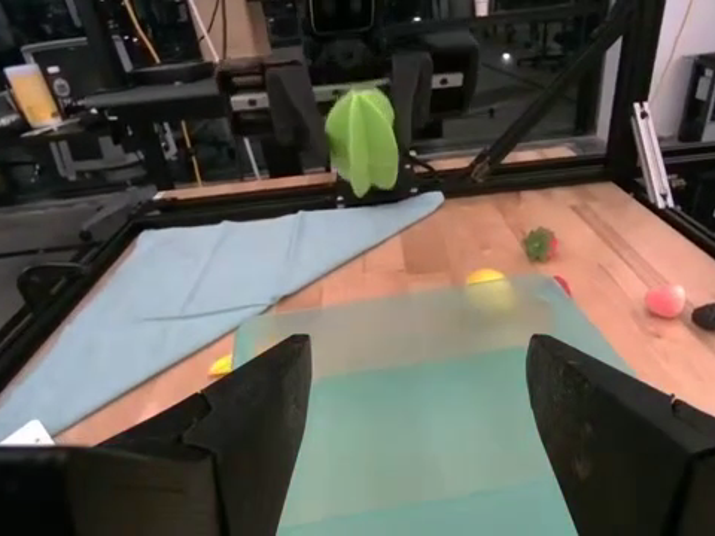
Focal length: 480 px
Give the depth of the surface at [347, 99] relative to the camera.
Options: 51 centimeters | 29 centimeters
29 centimeters
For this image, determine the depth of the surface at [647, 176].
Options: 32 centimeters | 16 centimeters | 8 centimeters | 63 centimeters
63 centimeters
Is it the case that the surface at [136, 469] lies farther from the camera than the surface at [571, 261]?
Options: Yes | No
No
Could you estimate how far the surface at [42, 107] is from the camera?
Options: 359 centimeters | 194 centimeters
194 centimeters
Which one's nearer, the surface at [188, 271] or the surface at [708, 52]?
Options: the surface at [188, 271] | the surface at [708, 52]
the surface at [188, 271]
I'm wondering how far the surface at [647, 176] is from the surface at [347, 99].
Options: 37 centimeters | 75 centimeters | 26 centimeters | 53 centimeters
53 centimeters
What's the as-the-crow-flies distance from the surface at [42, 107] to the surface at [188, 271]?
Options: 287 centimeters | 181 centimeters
181 centimeters
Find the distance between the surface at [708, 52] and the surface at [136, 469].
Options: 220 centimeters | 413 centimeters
413 centimeters
